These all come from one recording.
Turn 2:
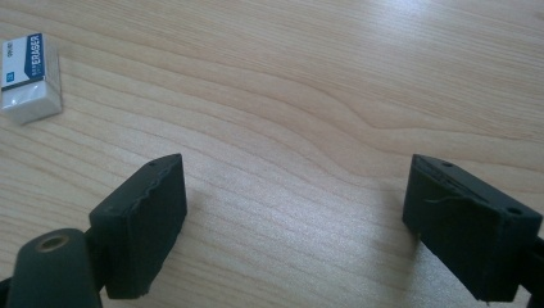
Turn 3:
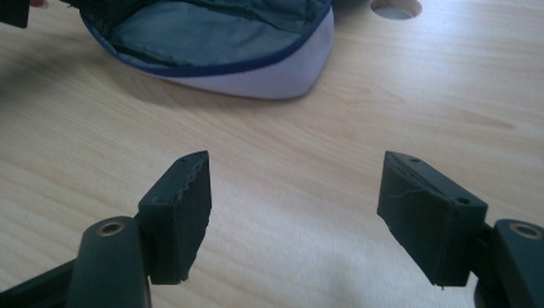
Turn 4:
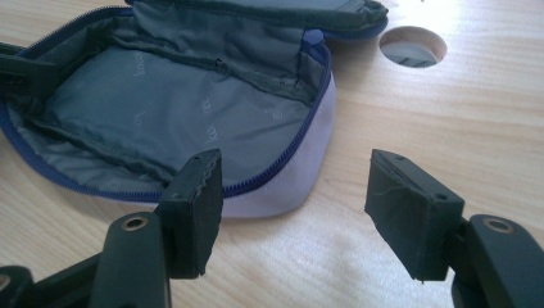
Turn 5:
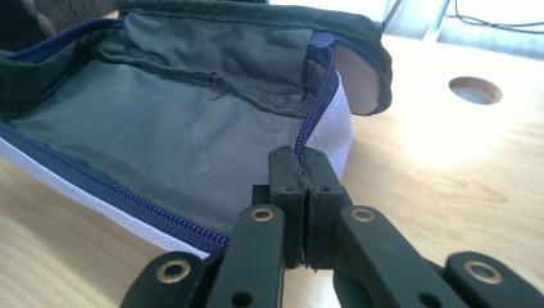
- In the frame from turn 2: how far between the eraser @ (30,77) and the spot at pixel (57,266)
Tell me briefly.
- Just about 4.3 in.
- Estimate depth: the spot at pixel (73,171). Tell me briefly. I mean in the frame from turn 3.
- 7.5 in or so.
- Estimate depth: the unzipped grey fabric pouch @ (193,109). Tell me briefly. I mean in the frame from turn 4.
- Roughly 7.7 in.
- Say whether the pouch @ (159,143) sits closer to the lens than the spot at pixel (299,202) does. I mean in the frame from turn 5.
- Nope.
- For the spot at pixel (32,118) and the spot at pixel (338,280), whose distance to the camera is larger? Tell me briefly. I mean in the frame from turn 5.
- The spot at pixel (32,118) sits farther back.
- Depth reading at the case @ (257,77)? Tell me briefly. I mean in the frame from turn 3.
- Somewhere near 7.5 in.
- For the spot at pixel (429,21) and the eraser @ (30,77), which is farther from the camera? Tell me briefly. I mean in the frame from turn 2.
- The spot at pixel (429,21) sits farther back.
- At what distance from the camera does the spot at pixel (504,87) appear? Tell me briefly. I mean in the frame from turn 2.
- The depth is 5.1 in.
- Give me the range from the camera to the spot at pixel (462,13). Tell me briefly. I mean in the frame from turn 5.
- It's roughly 69.1 in from the lens.
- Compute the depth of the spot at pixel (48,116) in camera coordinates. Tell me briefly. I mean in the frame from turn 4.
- About 7.8 in from the camera.
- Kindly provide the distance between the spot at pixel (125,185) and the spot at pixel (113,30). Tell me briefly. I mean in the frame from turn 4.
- Estimated: 5.9 in.
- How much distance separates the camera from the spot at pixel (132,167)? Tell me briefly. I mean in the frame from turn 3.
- About 7.5 in from the camera.
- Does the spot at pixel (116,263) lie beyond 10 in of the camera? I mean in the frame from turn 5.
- Nope.
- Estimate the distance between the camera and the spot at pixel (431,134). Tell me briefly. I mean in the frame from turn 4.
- Looks like 6.9 in.
